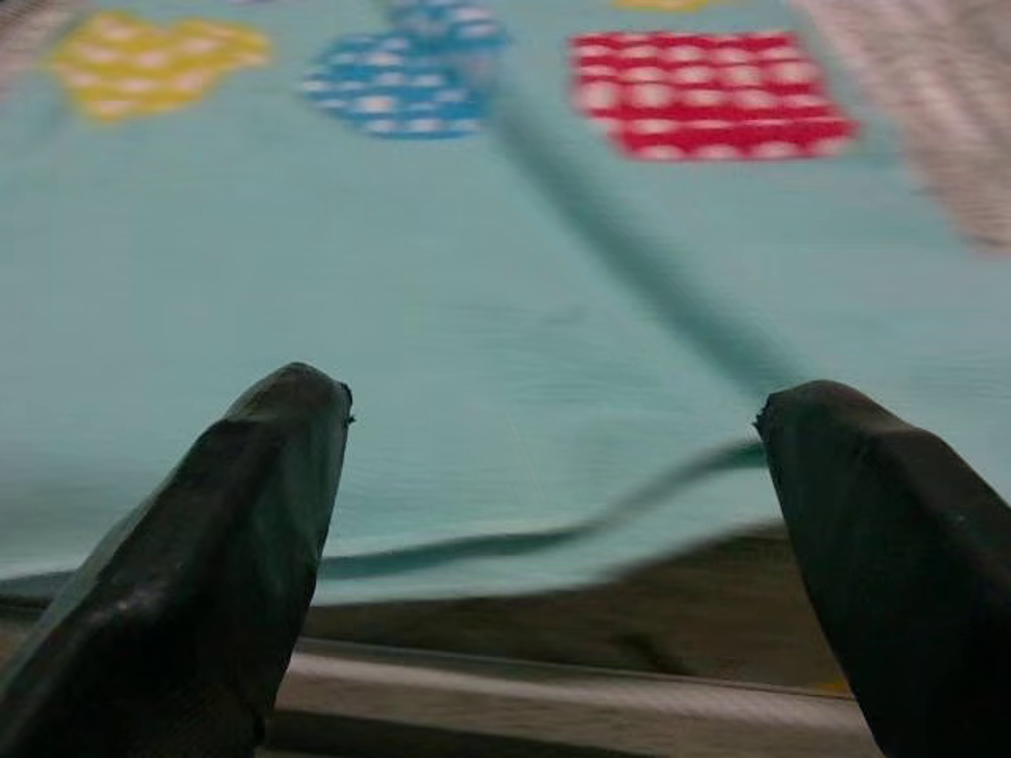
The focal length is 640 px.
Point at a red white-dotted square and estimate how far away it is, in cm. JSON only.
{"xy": [675, 95], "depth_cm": 33.7}
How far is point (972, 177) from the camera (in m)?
0.30
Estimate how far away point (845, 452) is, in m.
0.08
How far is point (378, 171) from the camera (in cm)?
28.9
